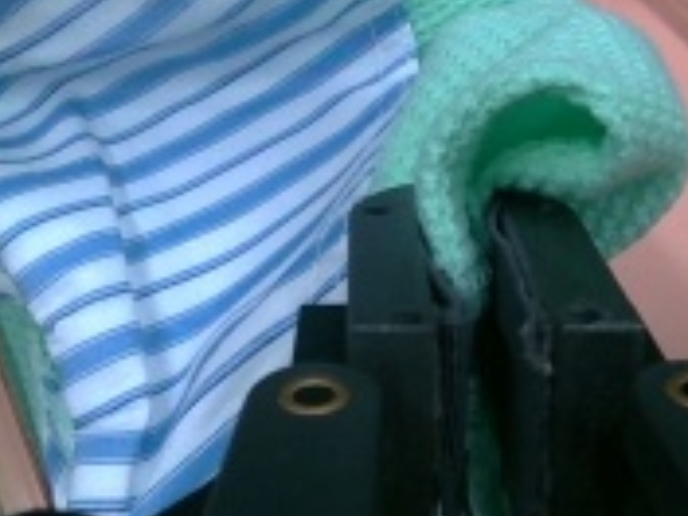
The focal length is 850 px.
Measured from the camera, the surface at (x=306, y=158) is 12.6 cm away.
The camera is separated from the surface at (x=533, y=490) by 7.7 cm.
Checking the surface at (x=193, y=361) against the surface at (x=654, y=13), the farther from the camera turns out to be the surface at (x=654, y=13).
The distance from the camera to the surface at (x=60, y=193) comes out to 11.8 cm.
